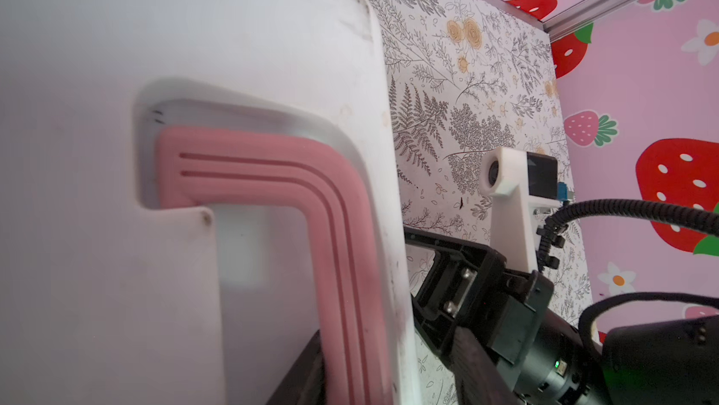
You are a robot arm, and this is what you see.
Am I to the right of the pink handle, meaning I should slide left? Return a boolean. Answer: true
